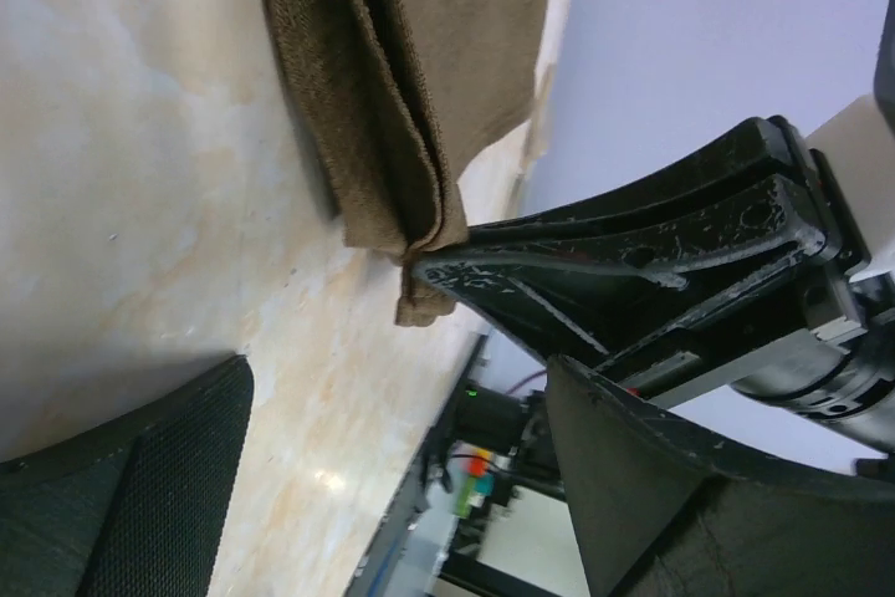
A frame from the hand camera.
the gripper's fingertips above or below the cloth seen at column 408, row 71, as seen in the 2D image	below
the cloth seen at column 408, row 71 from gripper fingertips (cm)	8.0
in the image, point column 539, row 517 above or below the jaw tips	below
